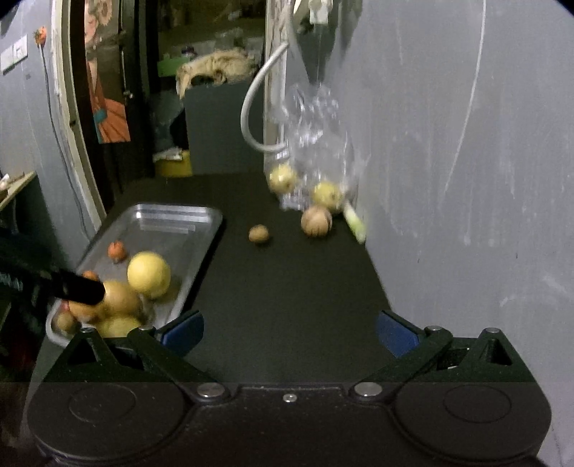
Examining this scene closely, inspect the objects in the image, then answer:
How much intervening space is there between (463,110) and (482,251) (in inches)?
4.65

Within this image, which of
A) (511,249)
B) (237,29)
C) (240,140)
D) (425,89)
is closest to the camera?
(511,249)

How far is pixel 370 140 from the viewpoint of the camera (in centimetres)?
37.0

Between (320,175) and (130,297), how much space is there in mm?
343

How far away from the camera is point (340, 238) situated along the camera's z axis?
0.423m

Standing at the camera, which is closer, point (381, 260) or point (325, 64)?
point (381, 260)

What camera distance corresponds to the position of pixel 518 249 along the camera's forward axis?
13.1cm

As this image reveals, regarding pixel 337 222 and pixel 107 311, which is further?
pixel 337 222

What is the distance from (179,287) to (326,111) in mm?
382

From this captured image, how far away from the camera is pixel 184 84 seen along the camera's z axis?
4.054 ft

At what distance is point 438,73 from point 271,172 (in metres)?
0.349

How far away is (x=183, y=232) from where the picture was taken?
41.4 cm

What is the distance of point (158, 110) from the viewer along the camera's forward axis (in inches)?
58.31

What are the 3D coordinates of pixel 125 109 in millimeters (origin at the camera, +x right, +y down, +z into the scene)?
(-1012, -839, 1240)

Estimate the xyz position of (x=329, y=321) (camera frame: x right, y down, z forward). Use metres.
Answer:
(0.045, 0.088, 0.306)

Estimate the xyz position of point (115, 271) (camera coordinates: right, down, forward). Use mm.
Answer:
(-264, 37, 338)

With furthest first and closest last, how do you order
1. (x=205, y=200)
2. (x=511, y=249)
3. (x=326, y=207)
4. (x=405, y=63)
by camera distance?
(x=205, y=200) > (x=326, y=207) > (x=405, y=63) > (x=511, y=249)

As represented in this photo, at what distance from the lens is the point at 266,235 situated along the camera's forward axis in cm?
39.2

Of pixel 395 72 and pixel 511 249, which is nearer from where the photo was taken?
pixel 511 249

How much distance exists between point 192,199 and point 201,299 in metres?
0.246

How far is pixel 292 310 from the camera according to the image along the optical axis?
316 millimetres

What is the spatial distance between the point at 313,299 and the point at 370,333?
0.083 metres

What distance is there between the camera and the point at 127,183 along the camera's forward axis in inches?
63.29
